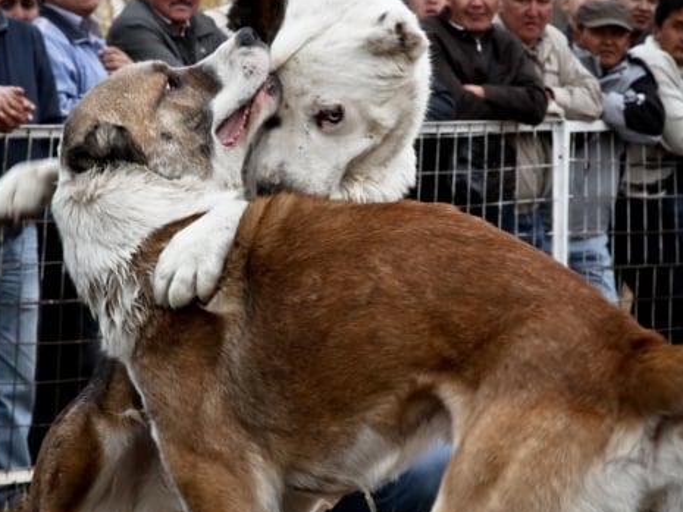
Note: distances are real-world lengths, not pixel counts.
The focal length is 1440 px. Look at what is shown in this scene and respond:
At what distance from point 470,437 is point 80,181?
152cm

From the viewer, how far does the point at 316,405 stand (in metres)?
3.83

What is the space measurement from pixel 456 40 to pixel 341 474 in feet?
14.7

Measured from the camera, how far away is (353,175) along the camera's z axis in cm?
478

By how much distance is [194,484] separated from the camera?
3849 mm

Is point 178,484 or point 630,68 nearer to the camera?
point 178,484

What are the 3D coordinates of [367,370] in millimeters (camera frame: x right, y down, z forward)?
(68, 295, 3737)

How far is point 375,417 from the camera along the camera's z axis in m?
3.74

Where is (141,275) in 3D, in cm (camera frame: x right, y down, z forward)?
(-57, 5, 412)

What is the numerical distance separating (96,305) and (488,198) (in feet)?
13.3

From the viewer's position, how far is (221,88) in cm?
454

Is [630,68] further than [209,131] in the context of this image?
Yes

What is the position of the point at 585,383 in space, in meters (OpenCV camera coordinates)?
(0.58, 0.30, 3.46)

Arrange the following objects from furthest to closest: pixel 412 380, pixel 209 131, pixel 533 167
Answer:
pixel 533 167, pixel 209 131, pixel 412 380

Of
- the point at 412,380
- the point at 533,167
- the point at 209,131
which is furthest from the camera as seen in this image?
the point at 533,167

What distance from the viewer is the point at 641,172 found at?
339 inches

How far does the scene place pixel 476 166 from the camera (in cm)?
784

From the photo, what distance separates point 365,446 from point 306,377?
0.78ft

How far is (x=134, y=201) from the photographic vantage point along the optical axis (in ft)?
13.9

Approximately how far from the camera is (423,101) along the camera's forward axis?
193 inches

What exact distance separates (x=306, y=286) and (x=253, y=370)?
268 millimetres

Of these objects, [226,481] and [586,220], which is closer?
[226,481]

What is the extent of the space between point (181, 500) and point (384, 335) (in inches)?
29.4
